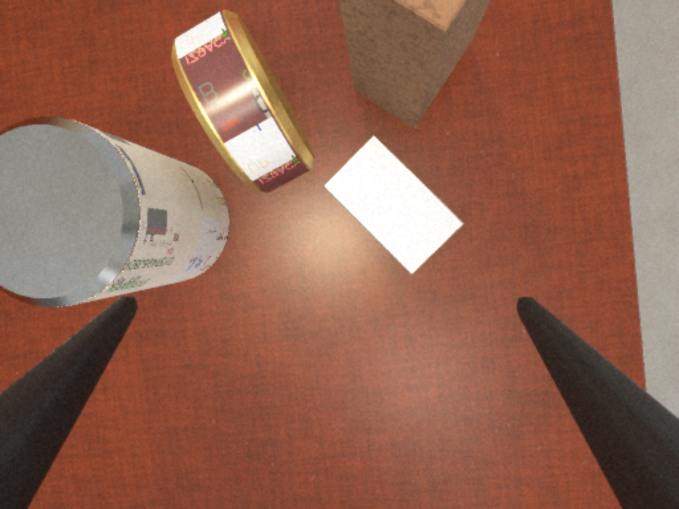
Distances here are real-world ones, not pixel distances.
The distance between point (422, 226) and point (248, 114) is 114 mm.
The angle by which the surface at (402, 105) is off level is 90°.
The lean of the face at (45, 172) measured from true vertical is 90°.
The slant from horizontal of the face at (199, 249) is 90°.
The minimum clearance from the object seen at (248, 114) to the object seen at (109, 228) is 26 mm.
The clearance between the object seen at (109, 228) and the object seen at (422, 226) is 61 mm.
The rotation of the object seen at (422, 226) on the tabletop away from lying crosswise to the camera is 45°.
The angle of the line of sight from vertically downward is 6°.
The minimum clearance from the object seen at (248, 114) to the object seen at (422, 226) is 14 mm.
